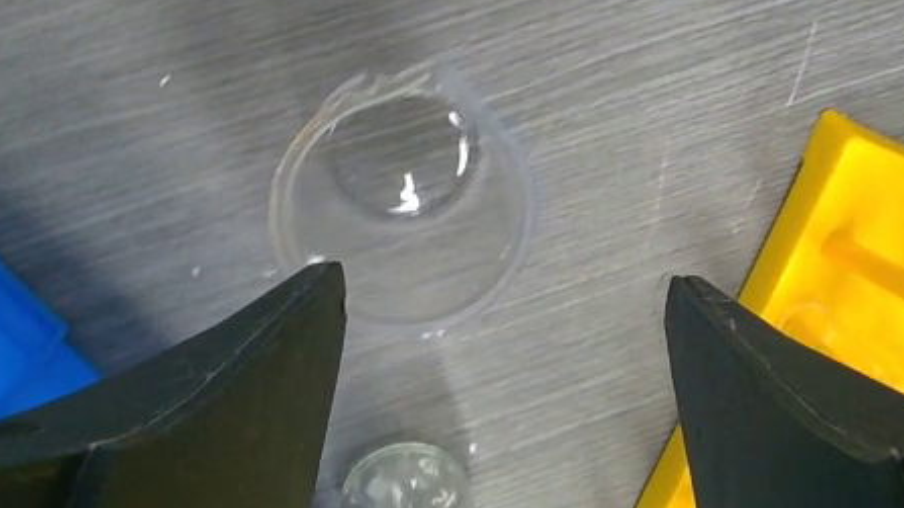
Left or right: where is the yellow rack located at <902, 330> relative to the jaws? right
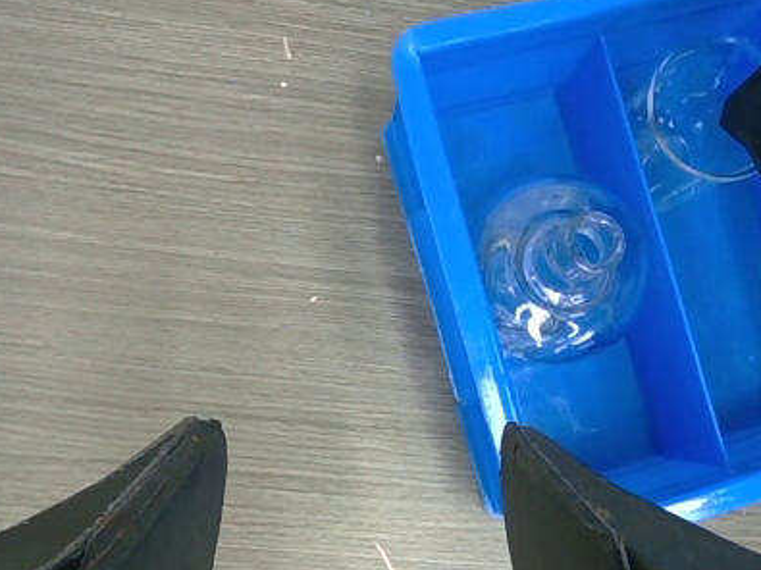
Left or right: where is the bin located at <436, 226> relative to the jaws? right
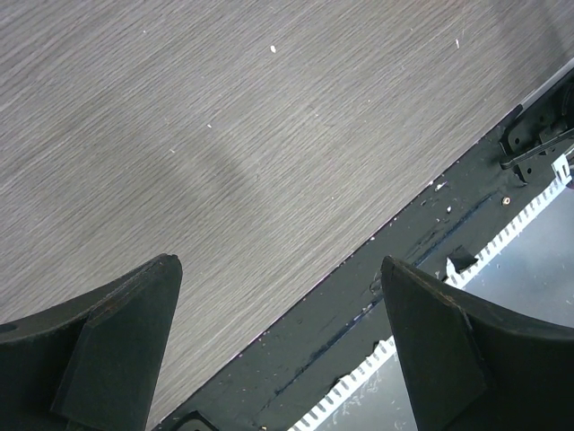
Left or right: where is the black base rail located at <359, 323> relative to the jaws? right
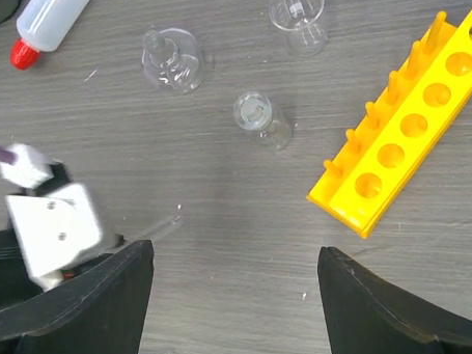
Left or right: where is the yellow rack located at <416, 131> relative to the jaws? right
